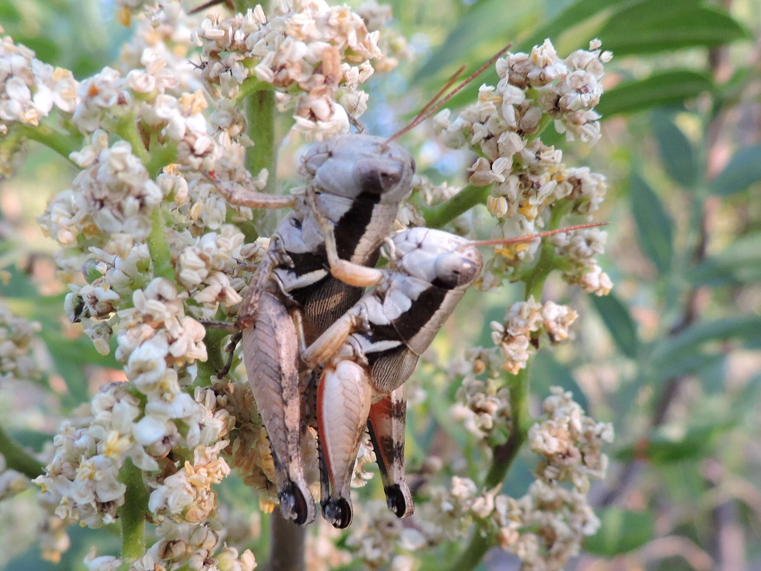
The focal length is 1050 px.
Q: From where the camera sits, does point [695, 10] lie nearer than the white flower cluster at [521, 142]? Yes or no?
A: No
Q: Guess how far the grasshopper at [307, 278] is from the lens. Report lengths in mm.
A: 64 mm
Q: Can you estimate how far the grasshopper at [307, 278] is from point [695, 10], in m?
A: 0.038 m
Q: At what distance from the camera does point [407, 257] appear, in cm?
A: 6.3 cm
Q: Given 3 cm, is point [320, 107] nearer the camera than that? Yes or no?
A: No
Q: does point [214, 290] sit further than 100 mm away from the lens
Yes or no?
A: No
